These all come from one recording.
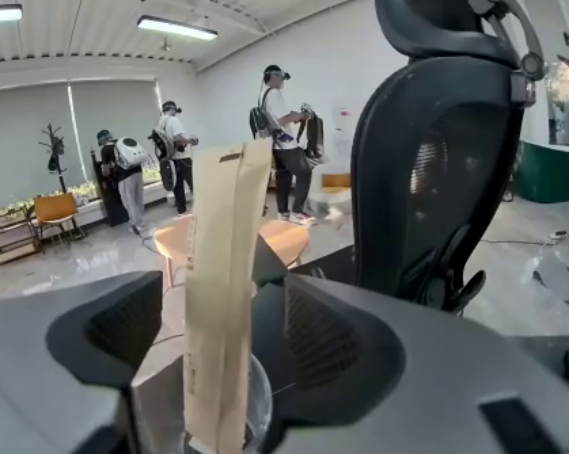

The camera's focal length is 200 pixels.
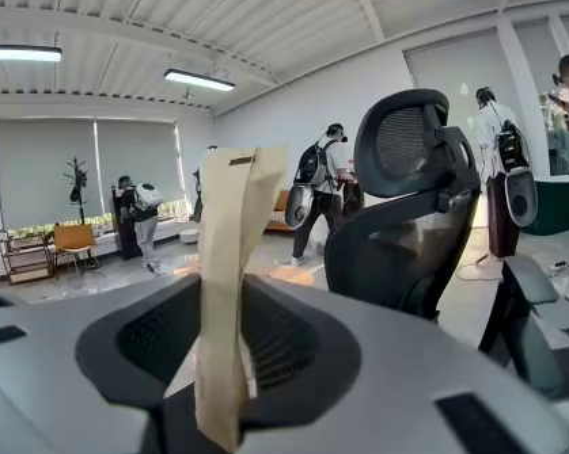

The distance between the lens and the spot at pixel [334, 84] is 9 ft.
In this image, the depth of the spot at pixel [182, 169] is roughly 12 ft.
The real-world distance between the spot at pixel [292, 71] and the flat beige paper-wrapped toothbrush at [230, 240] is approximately 13 ft.
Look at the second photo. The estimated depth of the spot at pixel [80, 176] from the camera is 7 ft.
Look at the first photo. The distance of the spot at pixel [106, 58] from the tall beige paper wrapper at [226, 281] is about 14 ft.
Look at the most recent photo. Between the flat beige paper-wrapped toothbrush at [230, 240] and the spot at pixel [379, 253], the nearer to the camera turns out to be the flat beige paper-wrapped toothbrush at [230, 240].
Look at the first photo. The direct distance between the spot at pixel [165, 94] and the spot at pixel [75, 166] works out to 7 ft.
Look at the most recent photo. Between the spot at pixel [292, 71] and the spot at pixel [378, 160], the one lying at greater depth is the spot at pixel [292, 71].
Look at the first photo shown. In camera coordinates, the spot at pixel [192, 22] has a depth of 6 ft.
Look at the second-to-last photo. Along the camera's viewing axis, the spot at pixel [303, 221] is 8 ft out.
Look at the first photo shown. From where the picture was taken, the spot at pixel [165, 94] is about 10 ft away.
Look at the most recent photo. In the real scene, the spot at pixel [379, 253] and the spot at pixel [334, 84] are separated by 11 ft, point to point.
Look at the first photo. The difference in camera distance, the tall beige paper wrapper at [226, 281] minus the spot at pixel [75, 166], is -7 ft.
